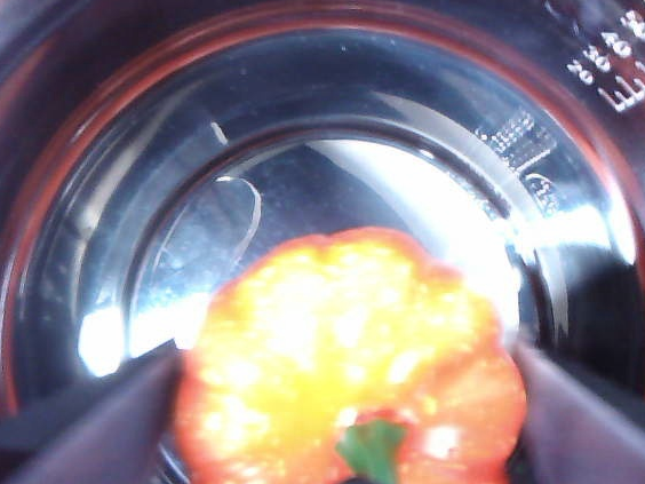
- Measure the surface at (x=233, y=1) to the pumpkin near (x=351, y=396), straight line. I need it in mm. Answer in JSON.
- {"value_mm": 97}
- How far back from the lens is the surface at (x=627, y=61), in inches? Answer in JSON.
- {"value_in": 4.4}
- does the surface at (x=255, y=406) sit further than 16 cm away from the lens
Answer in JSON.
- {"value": false}
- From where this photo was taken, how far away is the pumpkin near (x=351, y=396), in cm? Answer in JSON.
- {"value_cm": 9.2}
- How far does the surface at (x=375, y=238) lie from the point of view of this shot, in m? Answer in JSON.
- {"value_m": 0.103}
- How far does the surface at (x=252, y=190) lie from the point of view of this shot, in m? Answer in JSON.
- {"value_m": 0.193}
